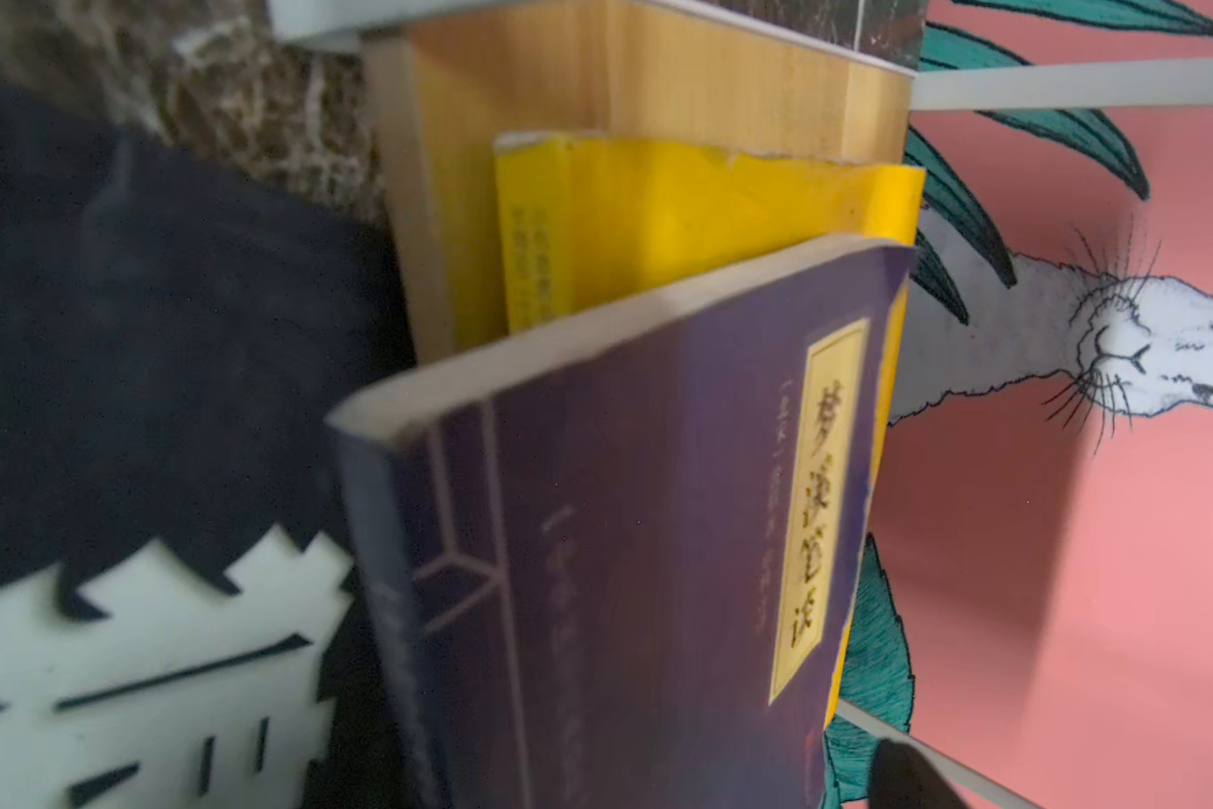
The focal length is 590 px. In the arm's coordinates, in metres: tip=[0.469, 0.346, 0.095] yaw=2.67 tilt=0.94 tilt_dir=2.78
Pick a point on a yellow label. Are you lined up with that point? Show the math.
Yellow label: pixel (838, 351)
Spot straight below the gripper: (631, 756)
Offset right in the image: about 0.065 m
Offset up in the image: about 0.051 m
Image right, in the arm's axes = (cos(yaw), sin(yaw)) = (cos(2.67), sin(2.67)) = (-0.891, 0.454)
Image up, in the arm's axes = (-sin(yaw), cos(yaw)) = (-0.454, -0.891)
Move = offset right * image right + offset up * image up = 0.065 * (-0.891, 0.454) + 0.051 * (-0.454, -0.891) = (-0.081, -0.016) m
Target = tip + move = (0.469, 0.346) + (-0.081, -0.016) = (0.388, 0.330) m
Length of the move = sqrt((-0.081)^2 + (-0.016)^2) = 0.083 m
Lined up (within 0.02 m)? 0.083 >= 0.02, so no
